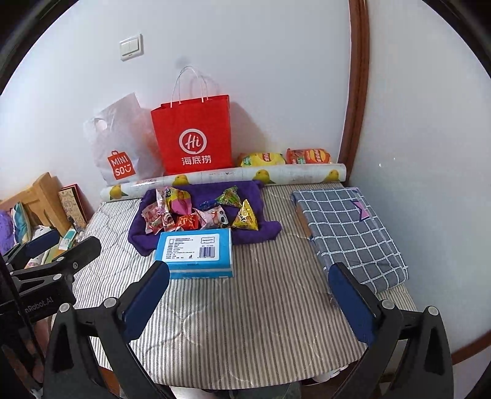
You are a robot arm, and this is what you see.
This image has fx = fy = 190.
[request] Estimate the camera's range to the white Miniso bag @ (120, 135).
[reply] About 0.431 m from the camera.
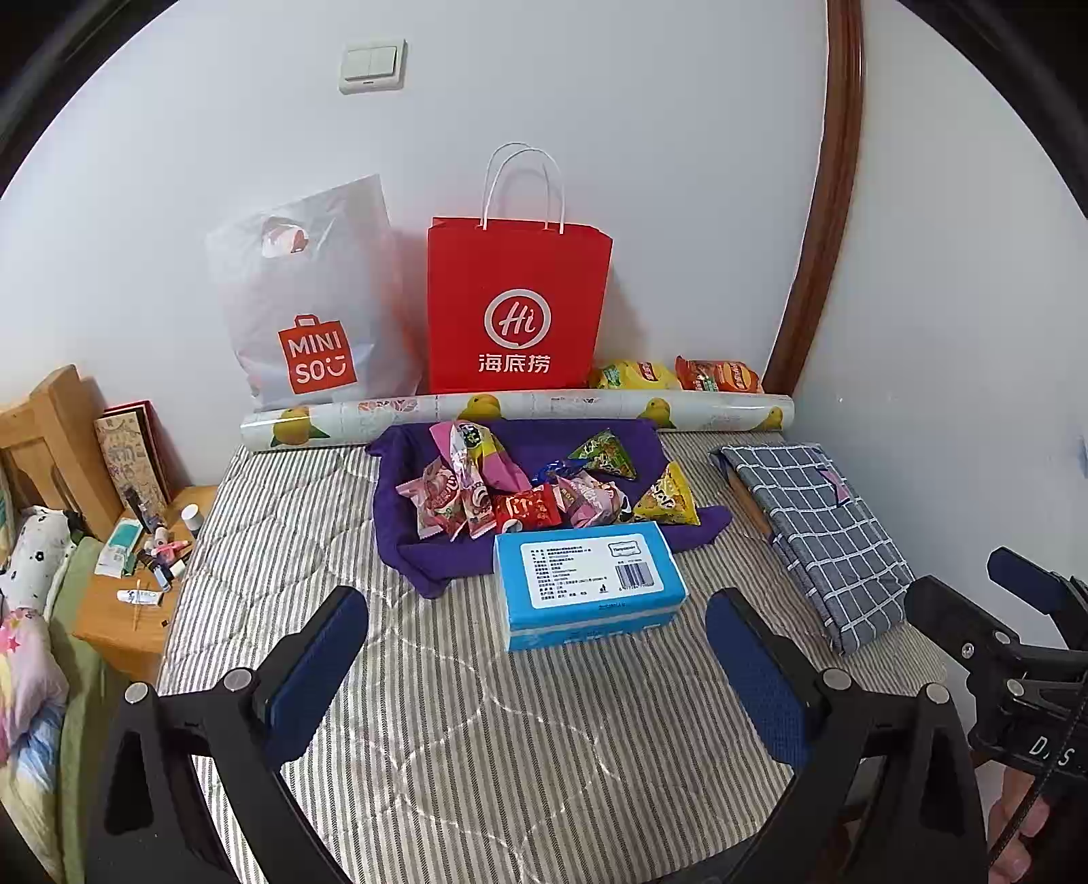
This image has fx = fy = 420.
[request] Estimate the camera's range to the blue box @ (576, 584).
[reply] About 0.330 m from the camera.
